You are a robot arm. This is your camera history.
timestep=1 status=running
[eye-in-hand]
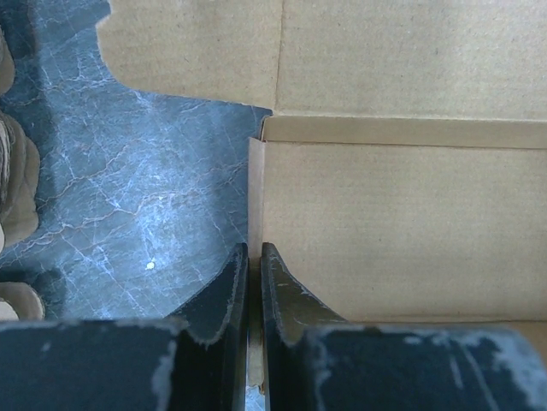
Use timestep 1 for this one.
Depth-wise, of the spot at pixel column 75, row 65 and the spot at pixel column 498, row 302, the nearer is the spot at pixel column 75, row 65.
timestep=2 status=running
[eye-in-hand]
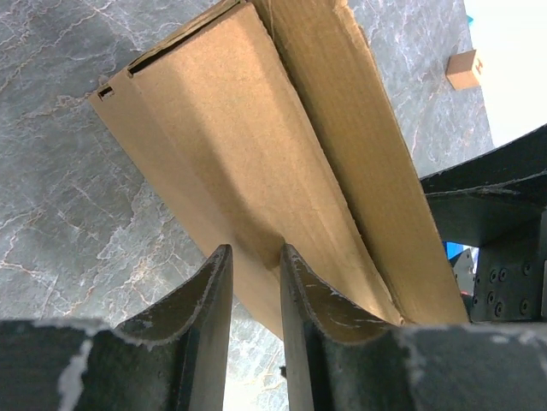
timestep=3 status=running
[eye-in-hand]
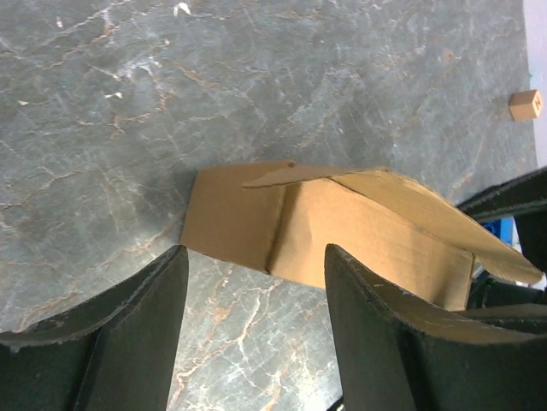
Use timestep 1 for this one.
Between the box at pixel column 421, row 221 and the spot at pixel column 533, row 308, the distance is 7.6 cm.
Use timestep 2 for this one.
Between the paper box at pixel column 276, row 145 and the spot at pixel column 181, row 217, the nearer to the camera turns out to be the paper box at pixel column 276, row 145.
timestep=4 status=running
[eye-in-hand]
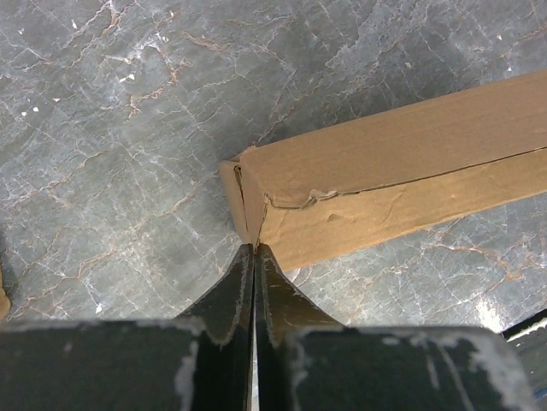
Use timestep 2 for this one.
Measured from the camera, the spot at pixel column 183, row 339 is 6.0 cm away.
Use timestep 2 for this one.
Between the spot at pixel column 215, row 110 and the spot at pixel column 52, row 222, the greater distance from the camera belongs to the spot at pixel column 52, row 222.
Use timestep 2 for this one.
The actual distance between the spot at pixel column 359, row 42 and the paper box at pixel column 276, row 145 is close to 4.3 cm.
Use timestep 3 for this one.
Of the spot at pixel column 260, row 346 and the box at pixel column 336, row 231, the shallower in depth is the box at pixel column 336, row 231.
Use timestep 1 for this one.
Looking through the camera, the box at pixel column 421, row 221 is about 17.9 cm away.
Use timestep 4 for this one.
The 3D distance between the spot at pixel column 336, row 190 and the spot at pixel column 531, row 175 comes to 10.6 cm.
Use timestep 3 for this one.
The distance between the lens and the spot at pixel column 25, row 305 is 17.9 cm.
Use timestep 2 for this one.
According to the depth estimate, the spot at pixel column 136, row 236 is 20.3 cm from the camera.
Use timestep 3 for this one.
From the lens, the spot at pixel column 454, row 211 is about 16.4 cm away.
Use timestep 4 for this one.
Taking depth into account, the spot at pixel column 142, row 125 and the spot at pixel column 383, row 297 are 21.0 cm apart.
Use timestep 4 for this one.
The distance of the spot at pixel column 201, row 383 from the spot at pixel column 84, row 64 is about 23.7 cm.
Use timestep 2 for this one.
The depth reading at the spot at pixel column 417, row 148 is 40.3 cm.
